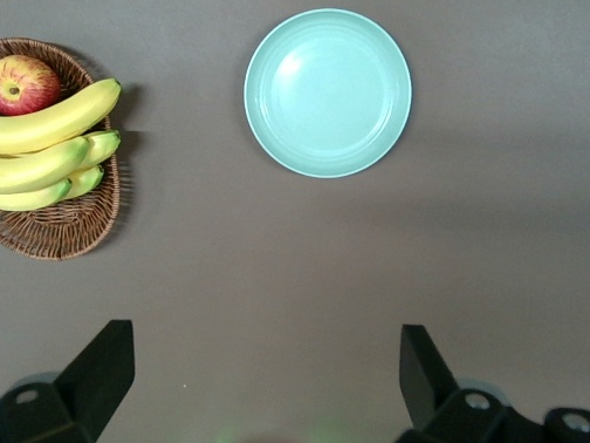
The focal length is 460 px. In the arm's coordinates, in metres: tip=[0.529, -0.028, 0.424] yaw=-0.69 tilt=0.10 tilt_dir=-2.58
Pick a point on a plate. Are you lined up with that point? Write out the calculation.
Plate: at (328, 90)
Going straight down, the gripper lands at: (298, 168)
Gap right in the picture ≈ 0.037 m
Gap up in the picture ≈ 0.094 m
Picture right, in the arm's axes = (cos(yaw), sin(yaw)) = (cos(-0.69), sin(-0.69)) = (0.771, -0.637)
Picture up, in the arm's axes = (-sin(yaw), cos(yaw)) = (0.637, 0.771)
Move = gap right × picture right + gap up × picture up = 0.037 × (0.771, -0.637) + 0.094 × (0.637, 0.771) = (0.088, 0.049) m
Target = tip + move = (0.529, -0.028) + (0.088, 0.049) = (0.617, 0.021) m
Length of the move = √(0.088² + 0.049²) = 0.101 m
Lined up (within 0.02 m)? 0.101 ≥ 0.02, so no
